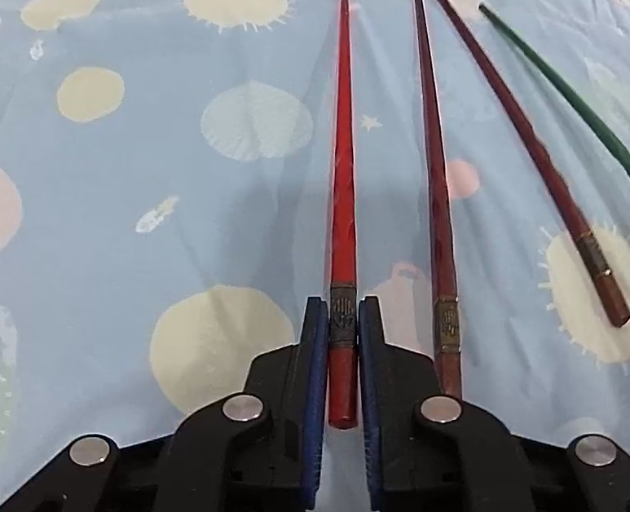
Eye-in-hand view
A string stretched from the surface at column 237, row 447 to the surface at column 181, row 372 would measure 8.3cm.
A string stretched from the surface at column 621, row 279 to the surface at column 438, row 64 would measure 13.8cm.
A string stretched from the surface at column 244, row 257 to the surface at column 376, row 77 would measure 11.4cm.
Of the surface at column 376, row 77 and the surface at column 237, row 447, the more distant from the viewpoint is the surface at column 376, row 77.
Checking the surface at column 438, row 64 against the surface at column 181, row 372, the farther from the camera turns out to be the surface at column 438, row 64.
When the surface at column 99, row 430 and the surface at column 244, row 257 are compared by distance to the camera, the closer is the surface at column 99, row 430.
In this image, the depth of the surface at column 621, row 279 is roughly 17.6cm.
